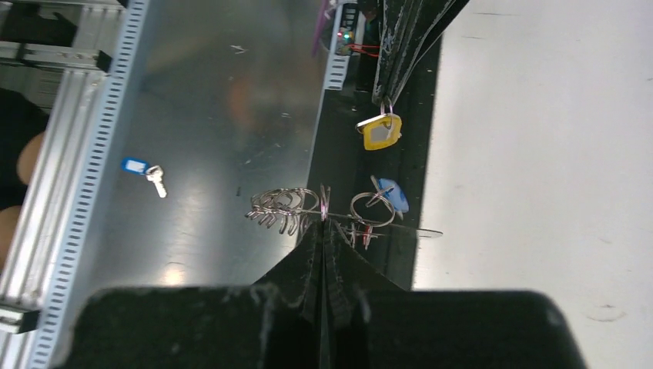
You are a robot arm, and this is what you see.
To make space for a caption beside the yellow-tagged key at <380, 128>, away from the blue tag at <135, 165>, should the image be padded on the right or left edge? Answer: right
If the yellow-tagged key at <380, 128> and the blue tag at <135, 165> were accidentally swapped, on which side of the blue tag at <135, 165> would the yellow-tagged key at <380, 128> then be, right or left? Answer: left
Suppose a cable pulls the blue tag at <135, 165> and the yellow-tagged key at <380, 128> toward the lens at the same speed. Does the yellow-tagged key at <380, 128> arrive first? Answer: yes
